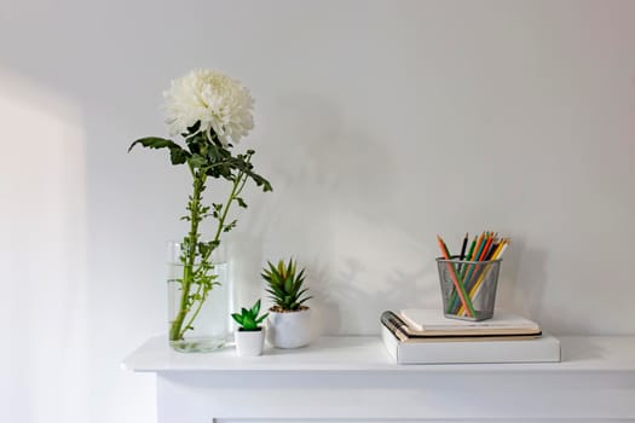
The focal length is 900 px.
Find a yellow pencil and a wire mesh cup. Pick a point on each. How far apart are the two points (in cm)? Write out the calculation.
Yellow pencil: pixel (484, 273), depth ≈ 140.4 cm
Wire mesh cup: pixel (468, 288), depth ≈ 140.7 cm
Difference across the image ≈ 3.3 cm
Depth difference = 140.7 − 140.4 = 0.3 cm
Distance = √(difference across the image² + depth difference²) = √(3.3² + 0.3²) = 3.3 cm
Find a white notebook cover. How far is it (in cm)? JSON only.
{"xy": [472, 351], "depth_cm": 135.3}
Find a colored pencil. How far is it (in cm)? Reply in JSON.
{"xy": [472, 267], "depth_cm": 140.4}
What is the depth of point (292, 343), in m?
1.426
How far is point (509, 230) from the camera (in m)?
1.537
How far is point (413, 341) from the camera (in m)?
1.351
